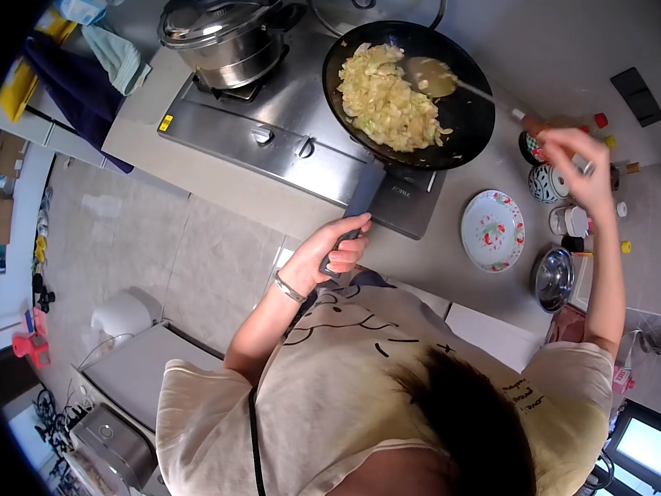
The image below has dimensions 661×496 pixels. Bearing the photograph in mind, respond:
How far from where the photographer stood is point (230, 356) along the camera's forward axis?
0.352 metres

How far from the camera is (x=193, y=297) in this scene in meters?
1.399

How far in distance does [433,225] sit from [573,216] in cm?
41.9

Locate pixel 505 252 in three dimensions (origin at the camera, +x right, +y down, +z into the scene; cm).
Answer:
(43.2, 1.1, 54.4)

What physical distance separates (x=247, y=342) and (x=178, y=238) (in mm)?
1318

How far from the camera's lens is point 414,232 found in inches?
21.08

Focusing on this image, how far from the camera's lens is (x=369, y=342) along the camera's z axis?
10.01 inches

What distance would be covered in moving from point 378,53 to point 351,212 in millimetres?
358

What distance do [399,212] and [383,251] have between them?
0.294ft

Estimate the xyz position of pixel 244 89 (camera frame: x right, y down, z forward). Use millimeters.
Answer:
(-217, -372, 516)

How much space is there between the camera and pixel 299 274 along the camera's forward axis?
0.346 meters

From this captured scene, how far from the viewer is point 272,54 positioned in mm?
444

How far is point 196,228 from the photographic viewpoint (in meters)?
1.386

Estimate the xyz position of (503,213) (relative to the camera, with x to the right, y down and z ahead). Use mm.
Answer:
(426, -87, 542)

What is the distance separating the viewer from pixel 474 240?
0.533 m

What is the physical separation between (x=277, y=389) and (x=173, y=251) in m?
1.496

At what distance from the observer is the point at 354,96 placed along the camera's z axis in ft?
1.398
